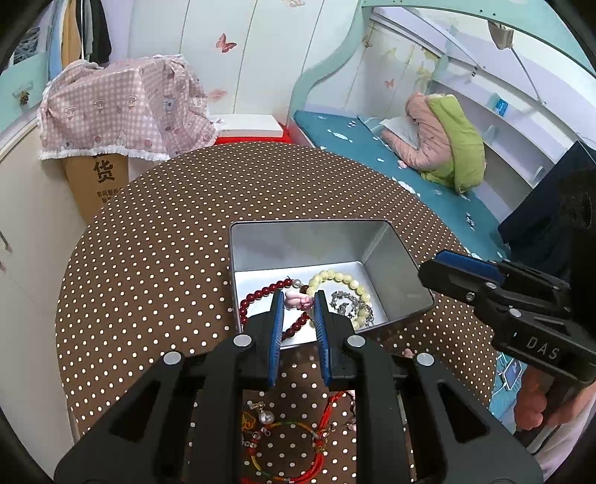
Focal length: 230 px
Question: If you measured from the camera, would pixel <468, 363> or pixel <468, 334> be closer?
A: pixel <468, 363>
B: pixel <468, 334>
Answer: A

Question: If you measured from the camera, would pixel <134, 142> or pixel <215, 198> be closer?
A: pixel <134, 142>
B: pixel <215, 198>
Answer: B

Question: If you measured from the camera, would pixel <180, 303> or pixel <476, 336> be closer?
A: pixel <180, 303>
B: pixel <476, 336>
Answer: A

